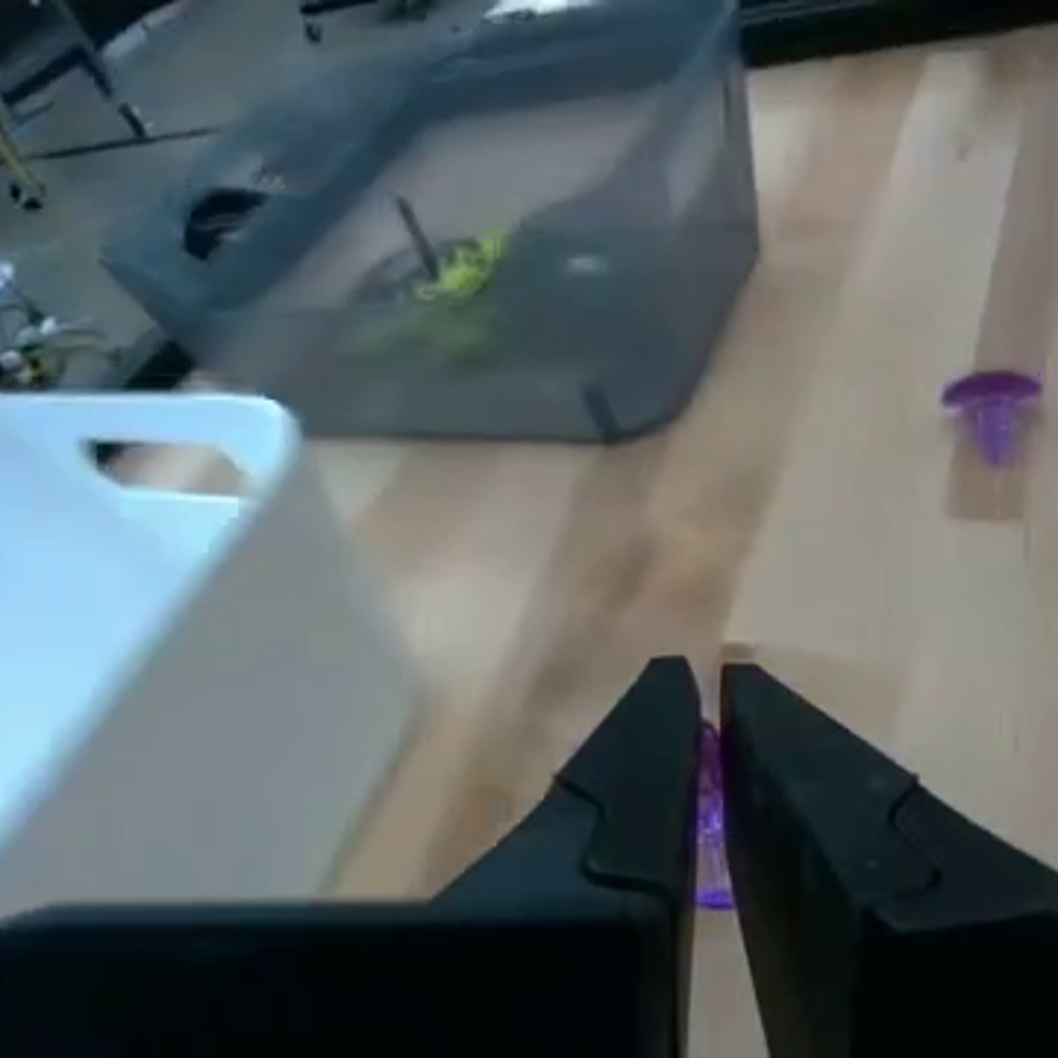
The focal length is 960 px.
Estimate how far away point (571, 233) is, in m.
0.24
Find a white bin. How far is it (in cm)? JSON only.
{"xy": [95, 715], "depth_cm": 15.1}
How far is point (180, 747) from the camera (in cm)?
16.8
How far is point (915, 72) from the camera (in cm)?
39.5
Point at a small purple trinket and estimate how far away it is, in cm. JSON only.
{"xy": [988, 395], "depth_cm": 24.0}
